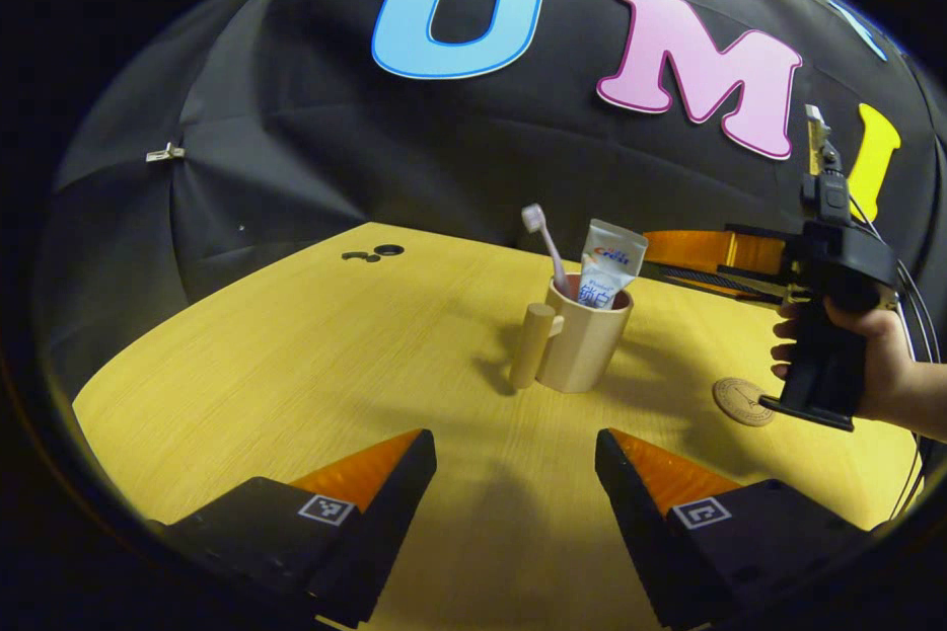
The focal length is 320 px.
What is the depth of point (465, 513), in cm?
15.8
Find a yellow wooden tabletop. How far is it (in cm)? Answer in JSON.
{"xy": [298, 357], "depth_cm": 25.4}
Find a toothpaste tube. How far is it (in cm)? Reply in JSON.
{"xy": [609, 265], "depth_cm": 24.2}
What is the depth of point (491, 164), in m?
0.514
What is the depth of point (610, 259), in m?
0.241
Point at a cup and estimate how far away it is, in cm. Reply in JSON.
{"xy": [582, 346], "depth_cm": 25.8}
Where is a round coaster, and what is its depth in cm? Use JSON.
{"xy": [741, 400], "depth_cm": 28.3}
